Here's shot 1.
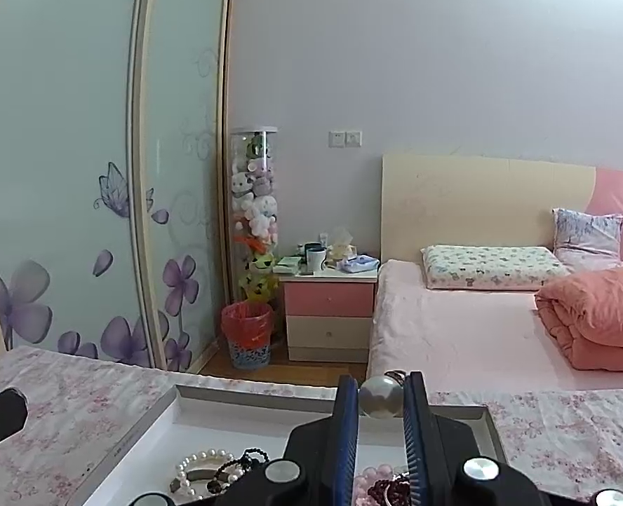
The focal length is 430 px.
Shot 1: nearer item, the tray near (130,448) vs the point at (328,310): tray near (130,448)
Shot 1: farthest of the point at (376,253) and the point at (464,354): point at (376,253)
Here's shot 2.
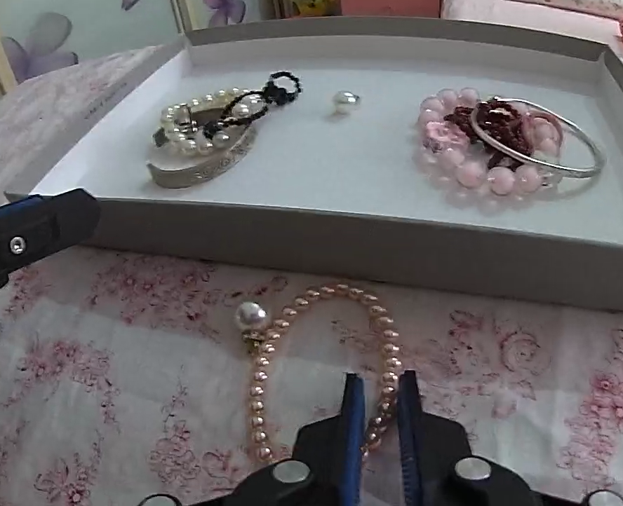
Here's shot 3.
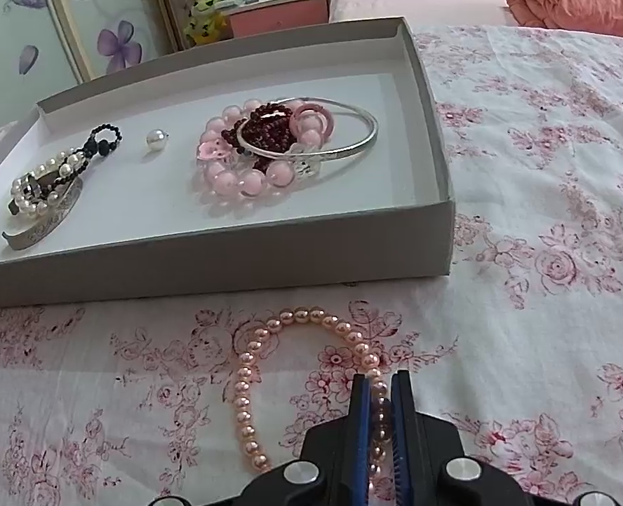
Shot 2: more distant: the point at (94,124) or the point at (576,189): point at (94,124)
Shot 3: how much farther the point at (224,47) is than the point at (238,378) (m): 0.15
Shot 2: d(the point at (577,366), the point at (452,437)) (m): 0.06
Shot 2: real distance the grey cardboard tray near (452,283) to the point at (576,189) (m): 0.09
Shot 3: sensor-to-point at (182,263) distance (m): 0.15
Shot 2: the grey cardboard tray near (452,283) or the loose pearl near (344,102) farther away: loose pearl
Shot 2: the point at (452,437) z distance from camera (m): 0.09
